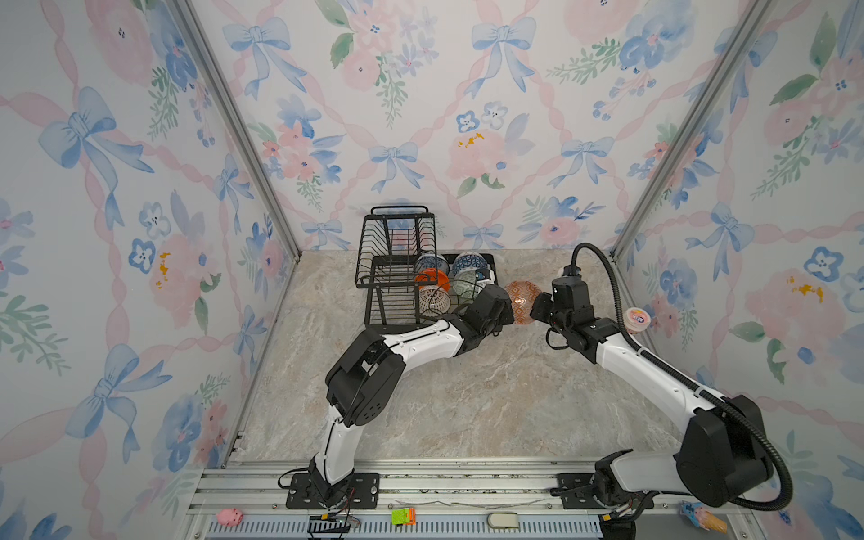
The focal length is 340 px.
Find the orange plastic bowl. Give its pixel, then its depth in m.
(428, 277), 0.808 m
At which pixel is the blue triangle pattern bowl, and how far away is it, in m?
(469, 259), 1.126 m
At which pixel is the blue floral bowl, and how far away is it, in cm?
(429, 260), 112.0 cm
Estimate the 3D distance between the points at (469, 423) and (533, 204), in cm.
71.1
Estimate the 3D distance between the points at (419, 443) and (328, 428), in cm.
31.3
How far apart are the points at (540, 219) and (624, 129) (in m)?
0.346
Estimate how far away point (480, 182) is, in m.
1.047
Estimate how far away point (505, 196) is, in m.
1.086
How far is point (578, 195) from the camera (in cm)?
107.9
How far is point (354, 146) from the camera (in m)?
0.953
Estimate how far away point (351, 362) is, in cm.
53.2
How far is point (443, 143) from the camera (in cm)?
94.9
